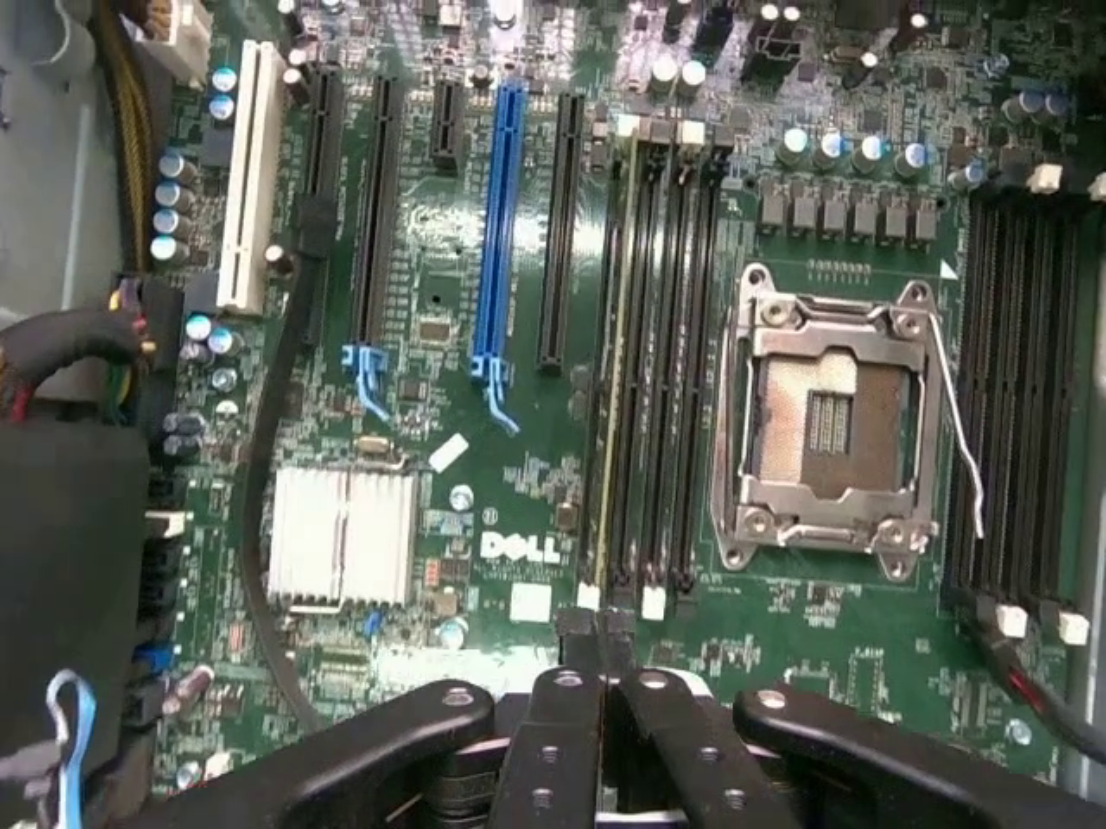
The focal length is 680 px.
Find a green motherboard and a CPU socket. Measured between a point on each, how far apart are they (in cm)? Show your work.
Green motherboard: pixel (508, 543), depth ≈ 22.8 cm
CPU socket: pixel (826, 410), depth ≈ 22.9 cm
Difference in the image plane ≈ 11.6 cm
Depth difference = 22.9 − 22.8 = 0.1 cm
Distance = √(difference in the image plane² + depth difference²) = √(11.6² + 0.1²) = 11.6 cm
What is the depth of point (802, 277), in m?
0.232
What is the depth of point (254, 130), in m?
0.216
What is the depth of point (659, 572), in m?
0.222
